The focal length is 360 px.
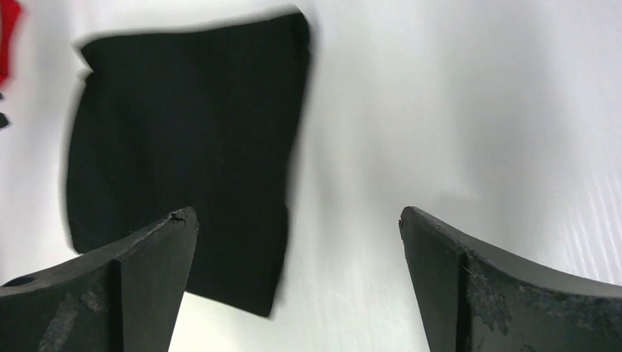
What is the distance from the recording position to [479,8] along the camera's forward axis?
0.244 m

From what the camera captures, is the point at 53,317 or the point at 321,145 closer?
the point at 53,317

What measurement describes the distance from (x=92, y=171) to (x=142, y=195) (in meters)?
0.087

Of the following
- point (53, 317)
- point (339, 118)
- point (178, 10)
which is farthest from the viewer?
point (178, 10)

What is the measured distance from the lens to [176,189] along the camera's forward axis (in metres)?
0.344

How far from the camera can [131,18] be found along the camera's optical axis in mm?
395

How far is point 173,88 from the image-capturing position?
35.3cm

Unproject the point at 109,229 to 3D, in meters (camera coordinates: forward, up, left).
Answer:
(0.383, -0.058, 0.219)

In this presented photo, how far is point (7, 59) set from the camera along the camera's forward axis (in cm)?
49.8

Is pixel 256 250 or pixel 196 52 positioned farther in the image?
pixel 196 52

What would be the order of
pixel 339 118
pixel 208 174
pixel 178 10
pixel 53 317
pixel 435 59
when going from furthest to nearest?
pixel 178 10, pixel 208 174, pixel 339 118, pixel 435 59, pixel 53 317

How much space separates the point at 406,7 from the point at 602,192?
17.3cm

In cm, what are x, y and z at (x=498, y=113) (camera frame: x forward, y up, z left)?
(23.7, 4.0, -12.1)

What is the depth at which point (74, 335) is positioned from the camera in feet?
0.229

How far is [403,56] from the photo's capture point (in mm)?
264

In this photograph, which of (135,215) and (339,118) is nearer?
(339,118)

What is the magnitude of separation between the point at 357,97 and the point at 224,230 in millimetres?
160

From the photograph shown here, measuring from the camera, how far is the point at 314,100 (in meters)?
0.293

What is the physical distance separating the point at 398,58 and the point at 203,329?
0.286 meters

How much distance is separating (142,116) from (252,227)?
0.176 m

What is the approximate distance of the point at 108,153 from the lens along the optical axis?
392 millimetres

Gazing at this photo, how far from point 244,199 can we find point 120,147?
0.173 metres

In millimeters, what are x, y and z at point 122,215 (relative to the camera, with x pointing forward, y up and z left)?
(375, -42, 199)
